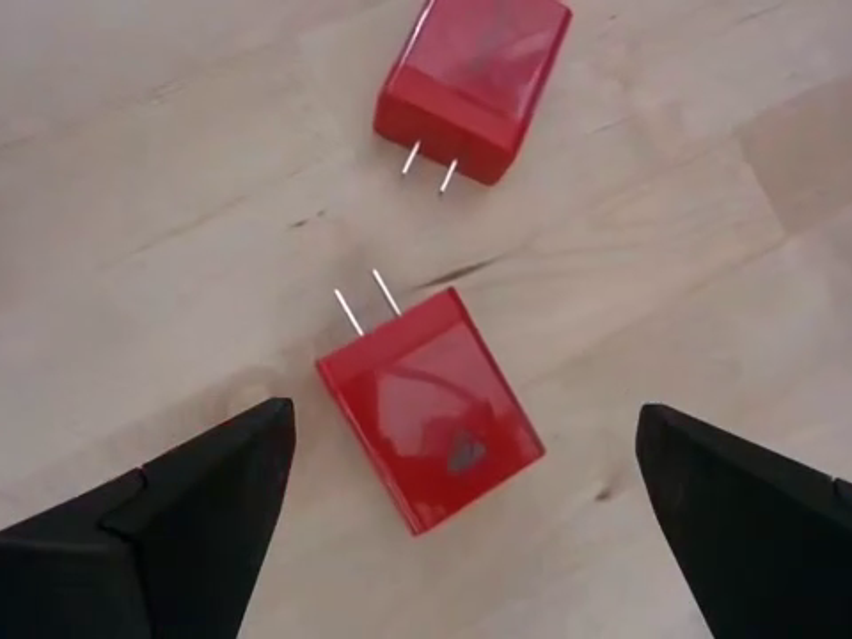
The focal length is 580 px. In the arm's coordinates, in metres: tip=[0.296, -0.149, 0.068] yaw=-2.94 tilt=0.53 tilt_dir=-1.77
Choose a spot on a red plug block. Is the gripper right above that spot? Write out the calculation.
Red plug block: at (428, 409)
Spot straight below the gripper: (408, 419)
Error right in the picture ≈ 0.005 m
Error up in the picture ≈ 0.002 m
Picture right, in the arm's axes = (cos(yaw), sin(yaw)) = (cos(-2.94), sin(-2.94)) = (-0.980, -0.200)
Picture up, in the arm's axes = (-sin(yaw), cos(yaw)) = (0.200, -0.980)
Move = error right · picture right + error up · picture up = 0.005 · (-0.980, -0.200) + 0.002 · (0.200, -0.980) = (-0.004, -0.003) m
Target = tip + move = (0.296, -0.149) + (-0.004, -0.003) = (0.292, -0.152) m
Distance to move = √((-0.004)² + (-0.003)²) = 0.005 m
Lined up (within 0.02 m)? 0.005 < 0.02, so yes
